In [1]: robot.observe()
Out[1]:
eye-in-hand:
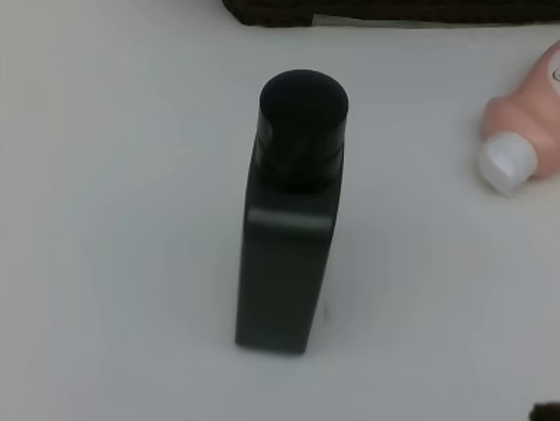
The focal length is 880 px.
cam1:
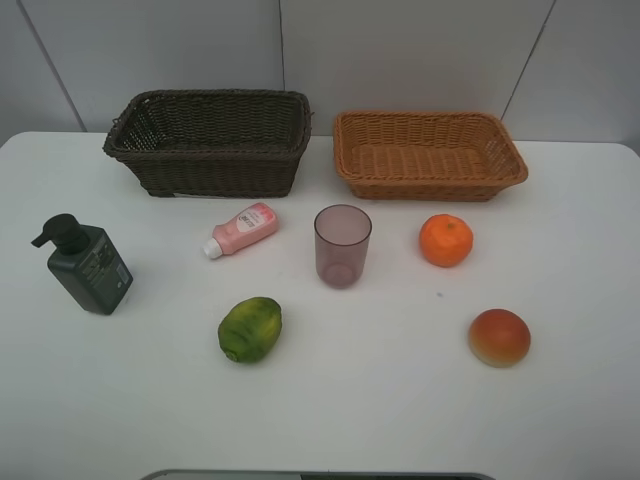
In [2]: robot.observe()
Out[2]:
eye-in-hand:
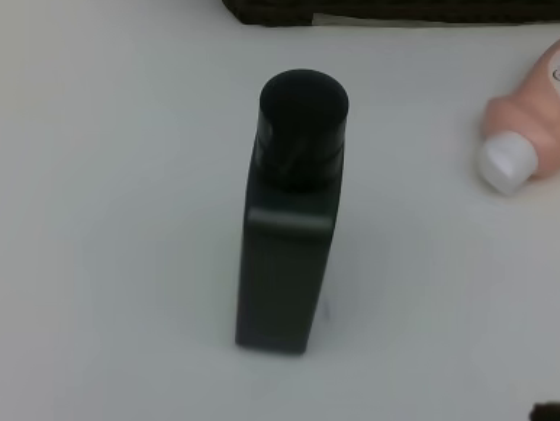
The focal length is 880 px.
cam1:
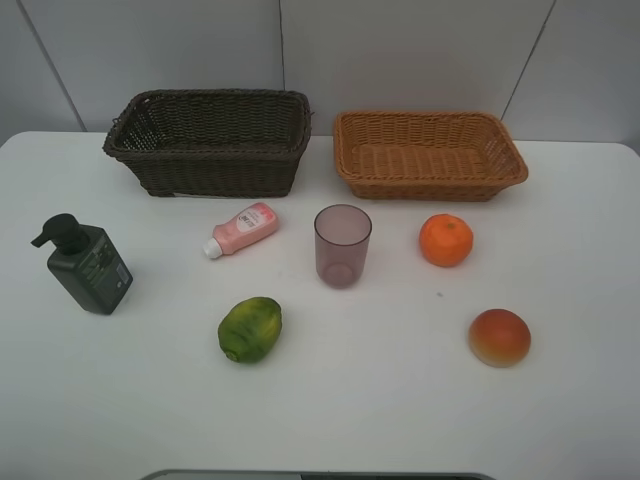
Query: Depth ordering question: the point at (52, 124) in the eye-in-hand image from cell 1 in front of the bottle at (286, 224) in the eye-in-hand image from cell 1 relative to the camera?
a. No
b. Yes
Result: a
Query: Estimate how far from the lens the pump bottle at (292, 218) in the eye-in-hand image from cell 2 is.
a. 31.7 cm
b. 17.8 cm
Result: a
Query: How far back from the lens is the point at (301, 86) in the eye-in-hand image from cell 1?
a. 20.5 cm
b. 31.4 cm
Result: b
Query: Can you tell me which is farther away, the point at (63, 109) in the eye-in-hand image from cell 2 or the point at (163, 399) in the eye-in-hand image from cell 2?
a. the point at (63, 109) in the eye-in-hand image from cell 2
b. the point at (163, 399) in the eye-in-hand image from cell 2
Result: a
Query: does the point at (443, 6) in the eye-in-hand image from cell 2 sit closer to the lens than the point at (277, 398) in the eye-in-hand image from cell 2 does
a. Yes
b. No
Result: b
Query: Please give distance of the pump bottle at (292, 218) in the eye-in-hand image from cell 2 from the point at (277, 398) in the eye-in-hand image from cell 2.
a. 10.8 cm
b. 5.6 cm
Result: a
